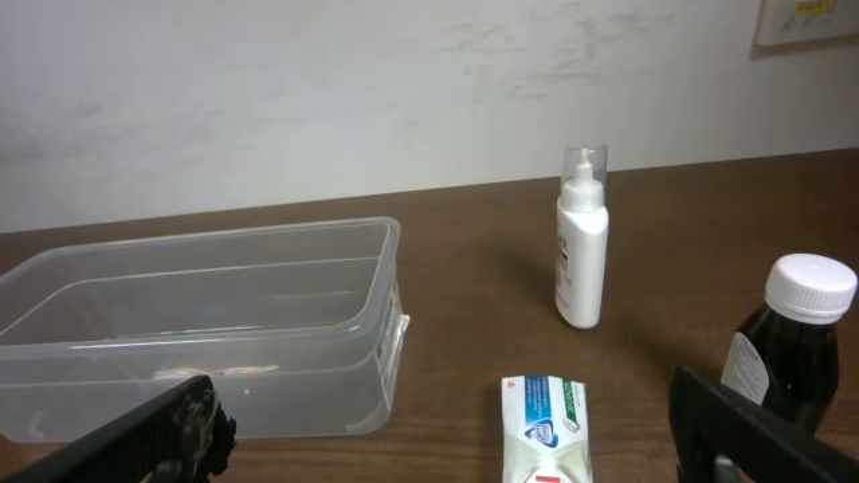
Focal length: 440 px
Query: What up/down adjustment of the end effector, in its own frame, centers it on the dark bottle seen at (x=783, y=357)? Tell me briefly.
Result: It's 6.8 centimeters down in the gripper's frame.
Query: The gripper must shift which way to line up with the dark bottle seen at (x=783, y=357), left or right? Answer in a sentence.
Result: With respect to the fingers, the dark bottle seen at (x=783, y=357) is located on the right.
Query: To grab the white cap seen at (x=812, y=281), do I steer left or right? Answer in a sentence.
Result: To bring the tool in line with the white cap seen at (x=812, y=281), nudge it right.
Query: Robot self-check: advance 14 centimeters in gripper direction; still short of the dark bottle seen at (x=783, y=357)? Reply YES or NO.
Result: NO.
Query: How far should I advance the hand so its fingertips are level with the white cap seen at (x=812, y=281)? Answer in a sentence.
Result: The approach-axis offset between the TCP and the white cap seen at (x=812, y=281) is 9.6 centimeters.
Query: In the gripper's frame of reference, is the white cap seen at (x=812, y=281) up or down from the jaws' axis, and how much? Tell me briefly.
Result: It's 2.5 centimeters down in the gripper's frame.
